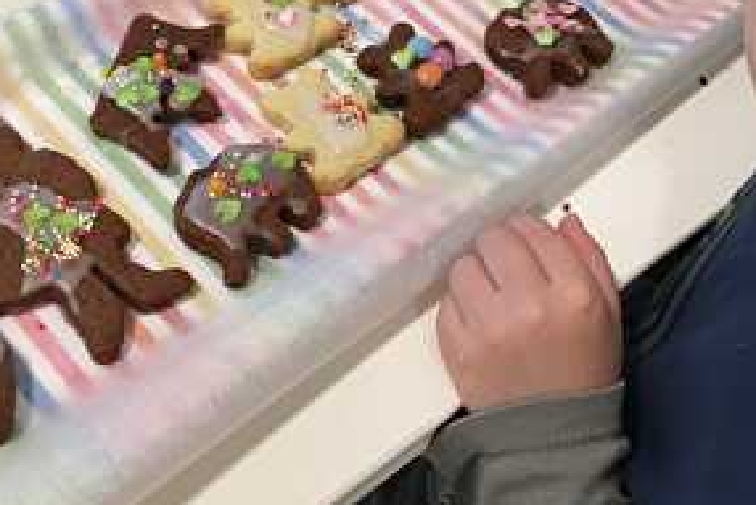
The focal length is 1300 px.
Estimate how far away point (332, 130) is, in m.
0.76
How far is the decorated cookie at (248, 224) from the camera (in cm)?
69.7
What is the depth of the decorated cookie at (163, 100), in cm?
74.6
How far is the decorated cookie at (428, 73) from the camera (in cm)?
80.3
